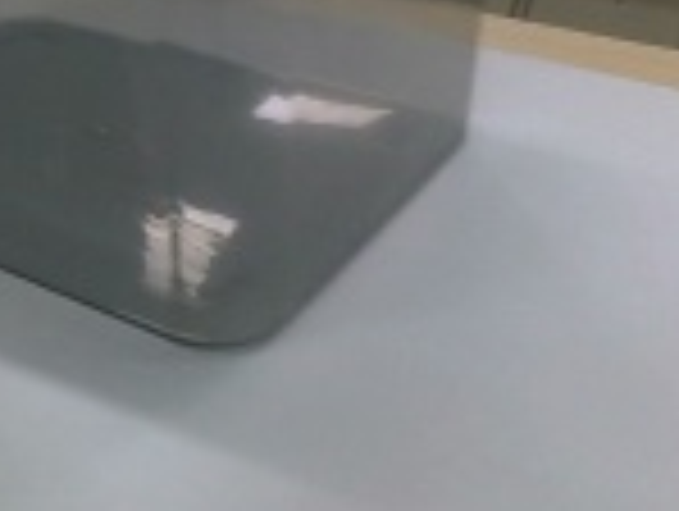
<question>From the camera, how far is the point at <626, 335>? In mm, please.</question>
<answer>The point at <626, 335> appears at a camera distance of 266 mm.</answer>
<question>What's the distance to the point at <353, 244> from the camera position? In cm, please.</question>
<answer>The distance between the lens and the point at <353, 244> is 28 cm.</answer>
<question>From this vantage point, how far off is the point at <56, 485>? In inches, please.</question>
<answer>The distance between the lens and the point at <56, 485> is 8 in.</answer>
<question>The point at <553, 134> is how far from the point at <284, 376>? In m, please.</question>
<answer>In the real scene, the point at <284, 376> and the point at <553, 134> are separated by 0.16 m, point to point.</answer>
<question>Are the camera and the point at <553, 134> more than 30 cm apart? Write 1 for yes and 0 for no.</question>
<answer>1</answer>
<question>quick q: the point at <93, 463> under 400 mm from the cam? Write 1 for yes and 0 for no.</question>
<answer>1</answer>
